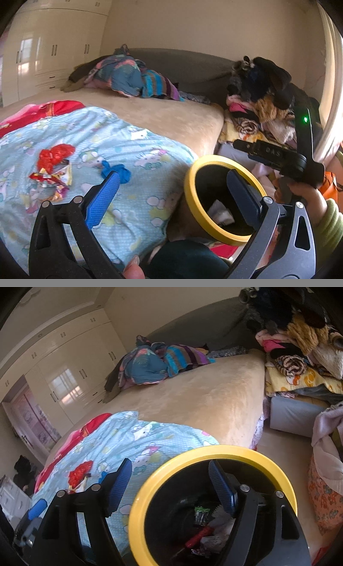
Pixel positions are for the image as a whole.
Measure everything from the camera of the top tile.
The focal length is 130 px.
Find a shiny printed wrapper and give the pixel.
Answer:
(54,180)

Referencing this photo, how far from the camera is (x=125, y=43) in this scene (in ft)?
6.52

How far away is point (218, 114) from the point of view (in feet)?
3.52

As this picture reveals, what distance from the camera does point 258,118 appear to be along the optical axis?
869 mm

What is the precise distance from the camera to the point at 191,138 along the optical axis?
59.2 cm

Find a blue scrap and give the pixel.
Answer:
(120, 172)

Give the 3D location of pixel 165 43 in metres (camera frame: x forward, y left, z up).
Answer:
(1.709, 0.090, 1.463)

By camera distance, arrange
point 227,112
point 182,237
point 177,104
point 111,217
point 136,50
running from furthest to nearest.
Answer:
point 136,50
point 227,112
point 177,104
point 182,237
point 111,217

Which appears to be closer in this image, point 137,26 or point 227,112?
point 227,112

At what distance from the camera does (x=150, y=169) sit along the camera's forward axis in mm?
345

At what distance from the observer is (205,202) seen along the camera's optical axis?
0.42 metres

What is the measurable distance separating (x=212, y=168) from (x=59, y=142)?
19.72 inches

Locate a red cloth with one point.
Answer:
(43, 111)

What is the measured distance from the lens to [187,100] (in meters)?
1.34

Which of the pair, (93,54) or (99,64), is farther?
(93,54)

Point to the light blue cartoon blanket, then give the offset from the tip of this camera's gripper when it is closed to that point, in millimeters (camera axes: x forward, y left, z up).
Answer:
[133,150], offset (260, 117, -7)

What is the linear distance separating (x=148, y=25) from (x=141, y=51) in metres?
0.63

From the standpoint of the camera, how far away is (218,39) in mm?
1383

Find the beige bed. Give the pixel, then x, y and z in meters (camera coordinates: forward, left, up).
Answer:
[172, 116], at (0.808, -0.002, 0.127)

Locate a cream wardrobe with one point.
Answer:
(43,53)

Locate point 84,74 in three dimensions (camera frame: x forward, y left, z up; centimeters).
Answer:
(117.6, 101.3, 72.5)

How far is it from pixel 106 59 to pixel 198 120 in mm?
1188

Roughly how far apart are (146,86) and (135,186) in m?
1.03
